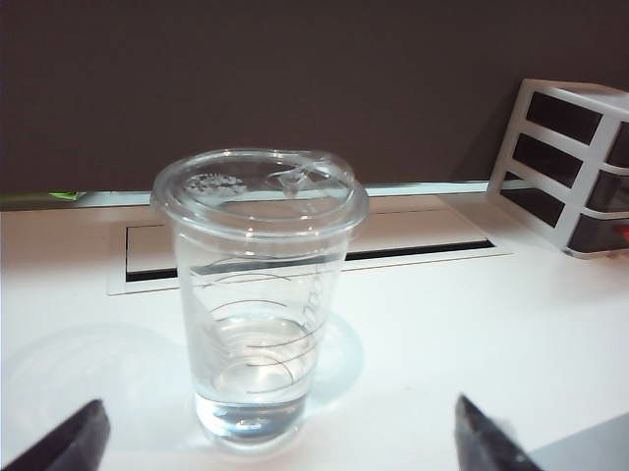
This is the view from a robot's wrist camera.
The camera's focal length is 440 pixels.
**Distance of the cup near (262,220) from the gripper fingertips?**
10cm.

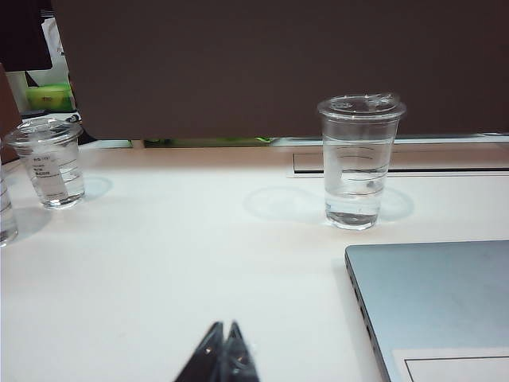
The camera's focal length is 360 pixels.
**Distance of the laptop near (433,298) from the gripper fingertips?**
27cm.

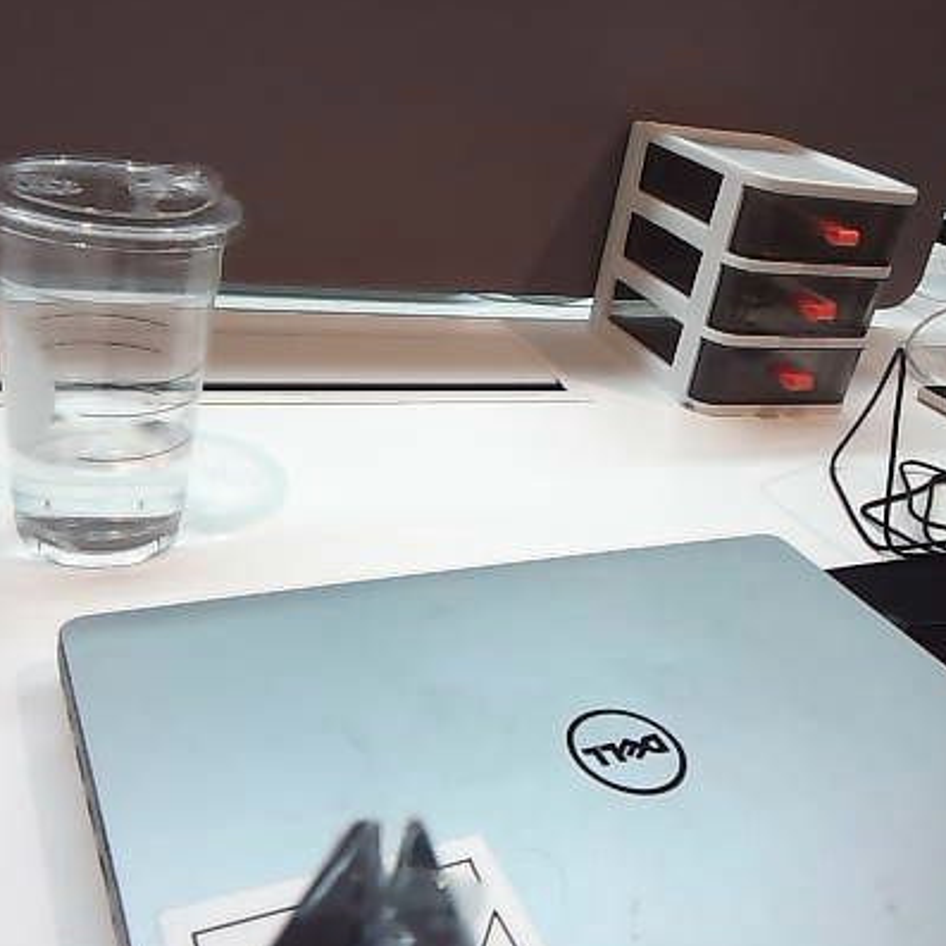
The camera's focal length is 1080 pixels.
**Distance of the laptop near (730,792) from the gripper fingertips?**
28cm.

